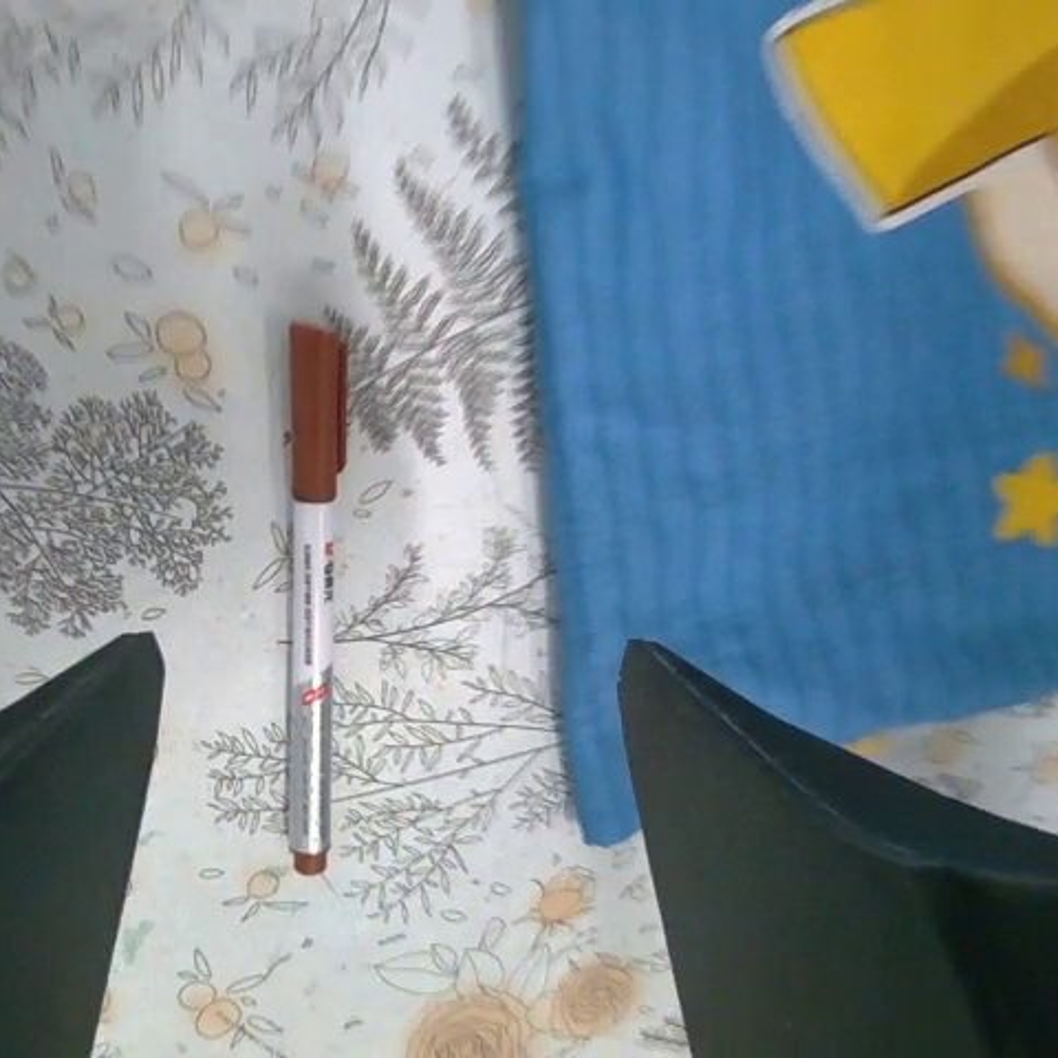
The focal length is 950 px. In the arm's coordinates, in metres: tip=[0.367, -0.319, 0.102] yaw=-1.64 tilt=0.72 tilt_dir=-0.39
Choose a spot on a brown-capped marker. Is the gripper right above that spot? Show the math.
Brown-capped marker: pixel (309, 596)
Where the gripper would land: (304, 547)
Error right in the image ≈ 0.001 m
Error up in the image ≈ -0.012 m
Image right, in the arm's axes = (cos(yaw), sin(yaw)) = (cos(-1.64), sin(-1.64)) = (-0.069, -0.998)
Image up, in the arm's axes = (-sin(yaw), cos(yaw)) = (0.998, -0.069)
Move = error right × image right + error up × image up = 0.001 × (-0.069, -0.998) + (-0.012) × (0.998, -0.069) = (-0.012, 0.000) m
New position = tip + move = (0.367, -0.319) + (-0.012, 0.000) = (0.355, -0.319) m
Distance to move = √((-0.012)² + 0.000²) = 0.012 m
Lined up (within 0.02 m)? 0.012 < 0.02, so yes
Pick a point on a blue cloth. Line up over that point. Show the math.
Blue cloth: pixel (838, 397)
Where the gripper would land: (304, 547)
Error right in the image ≈ 0.144 m
Error up in the image ≈ 0.035 m
Image right, in the arm's axes = (cos(yaw), sin(yaw)) = (cos(-1.64), sin(-1.64)) = (-0.069, -0.998)
Image up, in the arm's axes = (-sin(yaw), cos(yaw)) = (0.998, -0.069)
Move = error right × image right + error up × image up = 0.144 × (-0.069, -0.998) + 0.035 × (0.998, -0.069) = (0.025, -0.146) m
New position = tip + move = (0.367, -0.319) + (0.025, -0.146) = (0.392, -0.465) m
Distance to move = √(0.025² + (-0.146)²) = 0.148 m
Lined up to begin with (within 0.02 m)? 0.148 ≥ 0.02, so no
